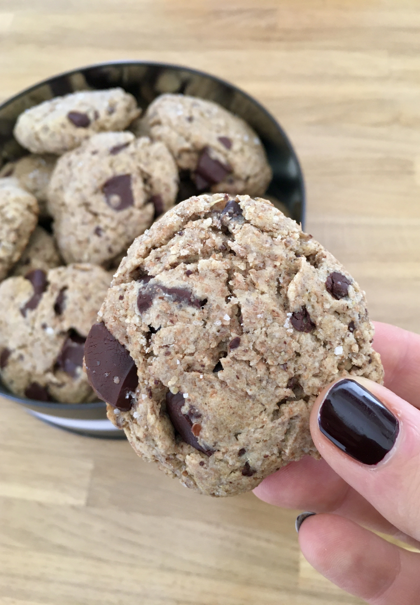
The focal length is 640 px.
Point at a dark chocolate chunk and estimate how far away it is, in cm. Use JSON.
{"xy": [110, 368], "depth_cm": 13.4}
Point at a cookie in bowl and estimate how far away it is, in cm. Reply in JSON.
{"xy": [110, 195], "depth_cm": 21.4}
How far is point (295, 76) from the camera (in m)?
0.283
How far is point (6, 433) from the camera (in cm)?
22.5
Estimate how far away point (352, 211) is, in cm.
25.4
